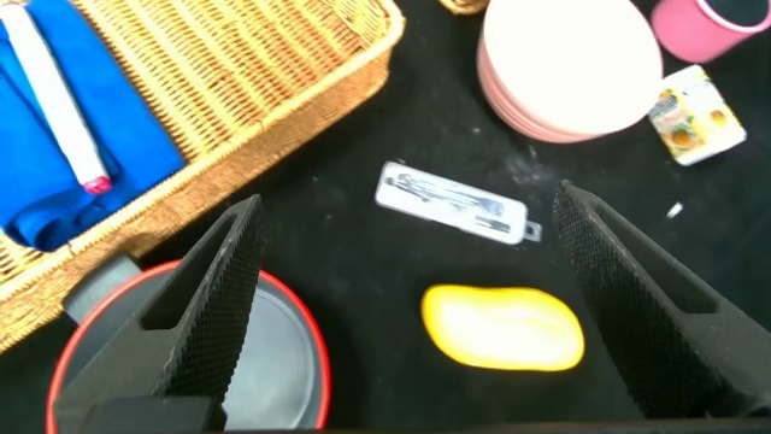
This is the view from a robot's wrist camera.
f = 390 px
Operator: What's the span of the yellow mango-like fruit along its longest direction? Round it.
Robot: 11 cm
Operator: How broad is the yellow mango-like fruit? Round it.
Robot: 5 cm
